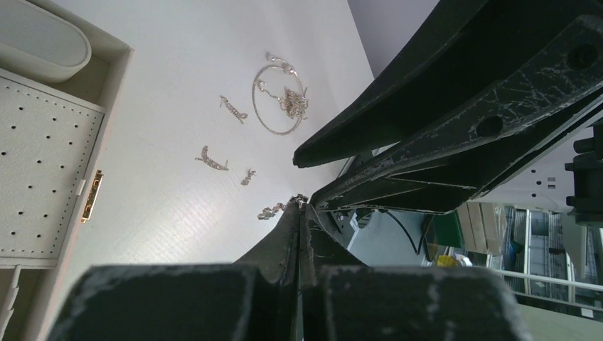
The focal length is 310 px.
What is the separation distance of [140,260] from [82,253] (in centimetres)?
5.2

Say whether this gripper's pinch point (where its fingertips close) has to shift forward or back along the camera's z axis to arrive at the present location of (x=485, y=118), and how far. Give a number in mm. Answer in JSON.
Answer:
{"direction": "back", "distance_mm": 42}

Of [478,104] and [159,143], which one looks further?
[159,143]

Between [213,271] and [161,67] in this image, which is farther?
[161,67]

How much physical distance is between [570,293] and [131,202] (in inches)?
174.78

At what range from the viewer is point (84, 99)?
214mm

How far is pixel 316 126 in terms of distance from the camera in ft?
1.766

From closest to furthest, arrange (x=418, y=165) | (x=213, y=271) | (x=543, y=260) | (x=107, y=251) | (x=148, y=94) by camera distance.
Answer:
(x=213, y=271)
(x=418, y=165)
(x=107, y=251)
(x=148, y=94)
(x=543, y=260)

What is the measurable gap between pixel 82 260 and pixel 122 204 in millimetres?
57

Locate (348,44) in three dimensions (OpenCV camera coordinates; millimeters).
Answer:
(95, -265, 634)

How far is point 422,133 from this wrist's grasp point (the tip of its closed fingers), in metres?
0.065

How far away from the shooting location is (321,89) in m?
0.556

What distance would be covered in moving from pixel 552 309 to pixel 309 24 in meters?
4.242

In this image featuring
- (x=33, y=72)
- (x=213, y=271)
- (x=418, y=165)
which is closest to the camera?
(x=213, y=271)

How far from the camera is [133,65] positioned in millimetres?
302

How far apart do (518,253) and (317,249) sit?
4656mm

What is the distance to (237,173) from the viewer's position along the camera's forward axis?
40.2 centimetres

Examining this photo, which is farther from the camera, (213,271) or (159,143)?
(159,143)

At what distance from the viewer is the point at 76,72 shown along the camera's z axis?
201 mm

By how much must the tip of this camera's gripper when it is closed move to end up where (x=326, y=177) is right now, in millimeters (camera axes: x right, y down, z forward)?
(45, -6, 412)

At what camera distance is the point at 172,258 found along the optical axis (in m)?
0.331

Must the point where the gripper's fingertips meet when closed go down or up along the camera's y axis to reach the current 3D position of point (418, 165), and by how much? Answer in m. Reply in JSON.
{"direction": "up", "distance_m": 0.020}

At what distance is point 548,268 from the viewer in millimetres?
3503

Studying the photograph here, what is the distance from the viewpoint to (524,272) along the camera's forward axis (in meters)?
3.597

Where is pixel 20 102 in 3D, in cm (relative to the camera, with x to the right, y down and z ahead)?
(-17.0, -4.2, 18.2)

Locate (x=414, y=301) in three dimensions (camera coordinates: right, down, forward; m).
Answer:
(0.011, 0.013, 0.031)

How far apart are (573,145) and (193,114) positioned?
1.610 ft
